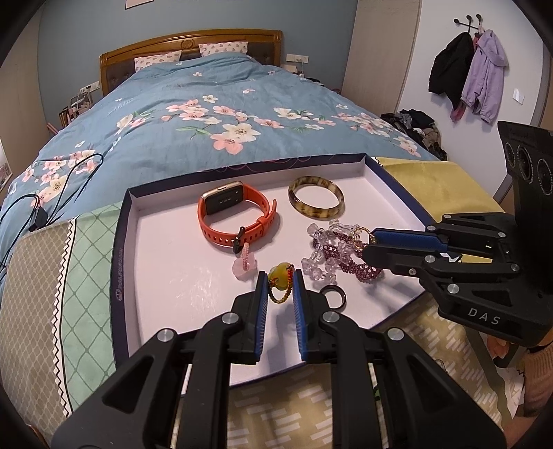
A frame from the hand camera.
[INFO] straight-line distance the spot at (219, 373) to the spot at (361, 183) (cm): 27.1
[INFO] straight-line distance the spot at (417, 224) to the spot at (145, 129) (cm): 59.1
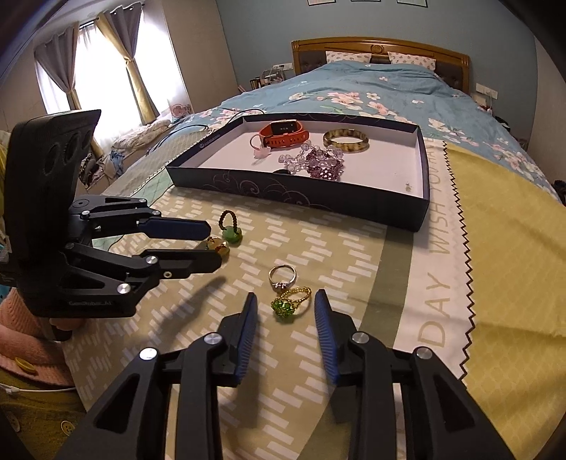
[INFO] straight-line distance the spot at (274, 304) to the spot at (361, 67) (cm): 202.0
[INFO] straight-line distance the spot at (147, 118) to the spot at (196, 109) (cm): 59.9
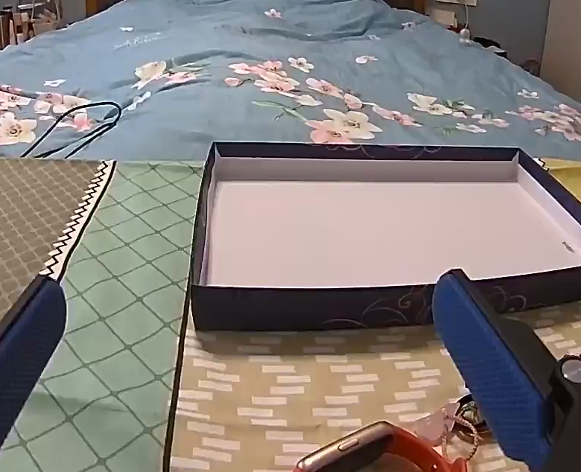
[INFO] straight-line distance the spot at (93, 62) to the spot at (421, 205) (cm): 96.2
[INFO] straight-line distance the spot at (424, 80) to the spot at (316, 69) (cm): 30.1
